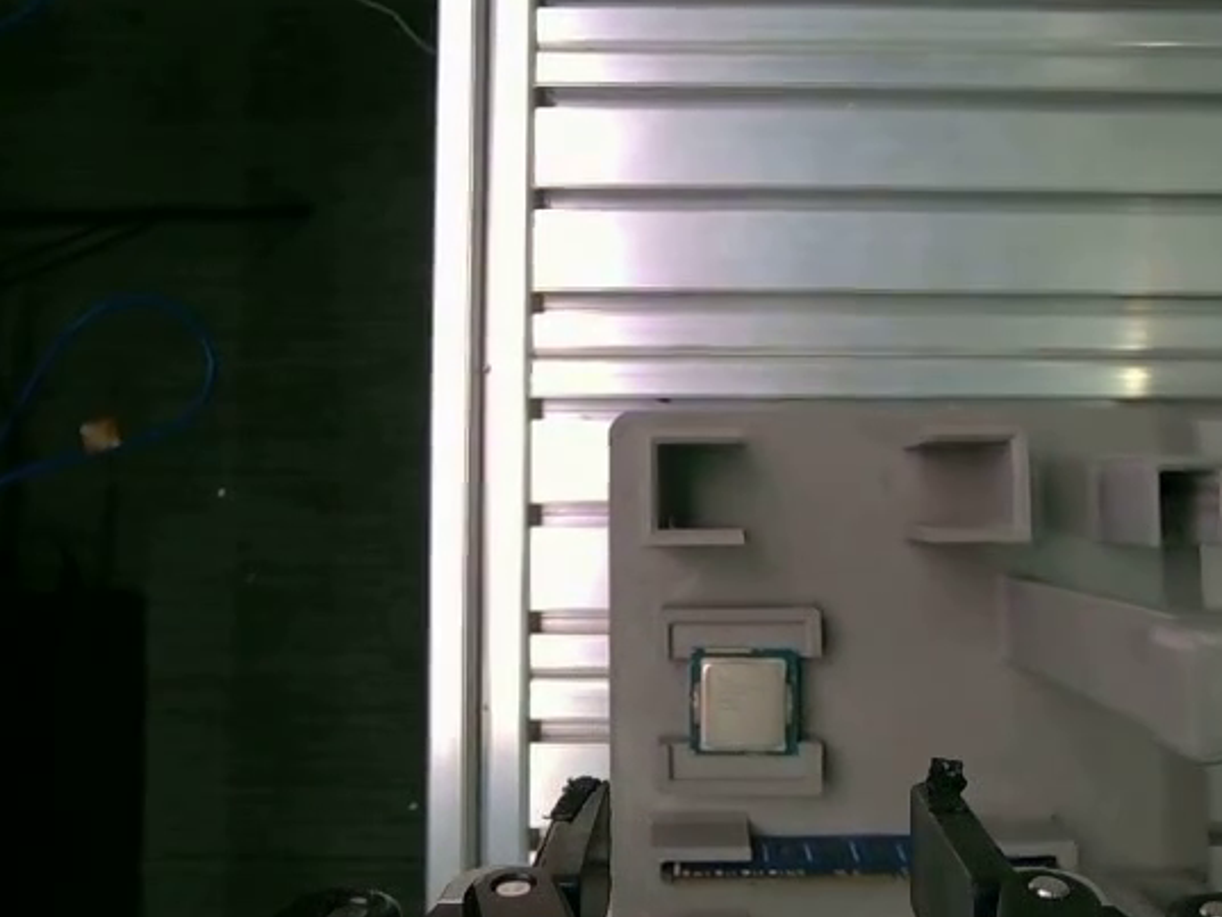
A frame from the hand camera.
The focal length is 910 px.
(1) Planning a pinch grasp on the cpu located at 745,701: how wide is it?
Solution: About 4 centimeters
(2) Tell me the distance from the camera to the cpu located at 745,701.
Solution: About 31 centimeters
